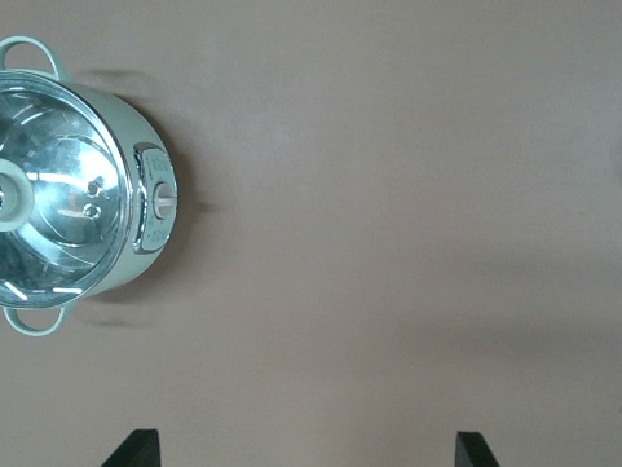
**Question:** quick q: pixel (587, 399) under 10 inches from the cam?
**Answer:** no

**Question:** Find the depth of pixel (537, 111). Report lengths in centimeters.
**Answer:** 59 centimeters

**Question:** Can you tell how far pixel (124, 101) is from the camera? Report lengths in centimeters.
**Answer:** 65 centimeters

